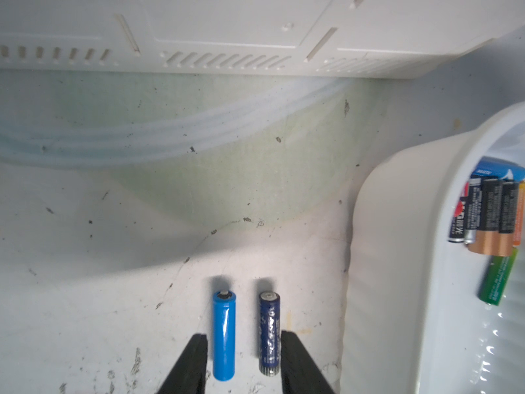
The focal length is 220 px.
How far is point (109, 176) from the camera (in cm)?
11.7
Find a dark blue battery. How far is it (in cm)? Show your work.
Position in the image: (268, 297)
Edge pixels: (269, 291), (269, 376)
Size in pixels = 376 - 291 = 85 px
Actual size ≈ 5.0 cm
Distance = focal length × actual size / size in pixels = 220 × 5.0 / 85 = 12.9 cm
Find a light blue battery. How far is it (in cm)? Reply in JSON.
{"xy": [225, 297], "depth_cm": 12.9}
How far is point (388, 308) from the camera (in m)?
0.104
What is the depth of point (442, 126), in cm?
14.7
